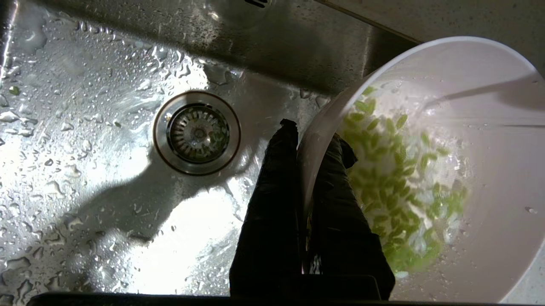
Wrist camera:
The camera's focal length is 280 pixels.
In this image, the depth of the surface at (88, 121) is roughly 37.1 centimeters.
The range from the camera to the surface at (242, 145) is 42.6 centimeters.
In this image, the depth of the surface at (376, 18) is roughly 23.3 centimeters.
Along the camera's viewing axis, the surface at (185, 99) is 40.7 centimeters out.
The surface at (90, 193) has a depth from the camera of 37.7 centimeters.
Along the camera's viewing axis, the surface at (142, 177) is 39.3 centimeters out.
The range from the camera to the surface at (187, 51) is 40.0 centimeters.
